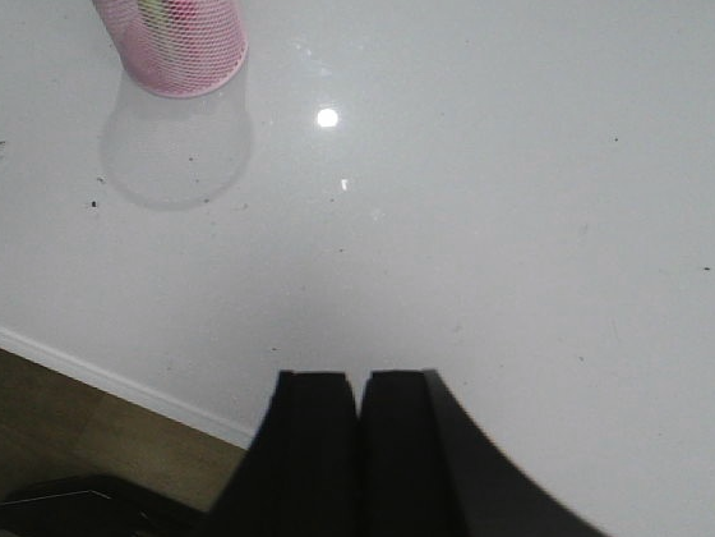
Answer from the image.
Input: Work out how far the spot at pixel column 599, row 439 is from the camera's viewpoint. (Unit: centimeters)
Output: 33.5 cm
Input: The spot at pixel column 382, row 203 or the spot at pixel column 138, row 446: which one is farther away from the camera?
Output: The spot at pixel column 138, row 446
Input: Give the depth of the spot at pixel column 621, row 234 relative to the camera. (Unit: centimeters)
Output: 37.3 cm
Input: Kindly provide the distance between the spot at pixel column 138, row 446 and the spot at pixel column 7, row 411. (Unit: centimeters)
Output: 24.1 cm
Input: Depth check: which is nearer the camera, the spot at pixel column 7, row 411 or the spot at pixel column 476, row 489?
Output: The spot at pixel column 476, row 489
